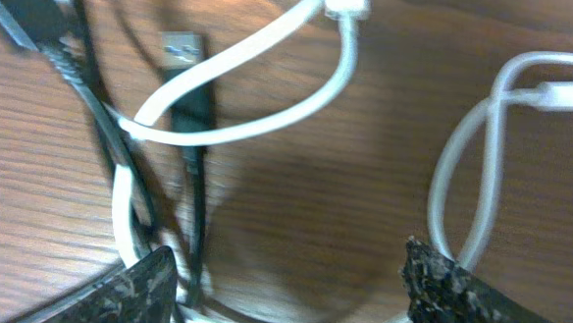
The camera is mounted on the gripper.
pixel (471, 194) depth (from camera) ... 0.117 meters
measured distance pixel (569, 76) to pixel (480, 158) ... 0.047 meters
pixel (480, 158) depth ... 0.118 meters
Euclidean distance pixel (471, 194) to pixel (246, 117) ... 0.088 meters
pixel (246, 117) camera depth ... 0.121 meters
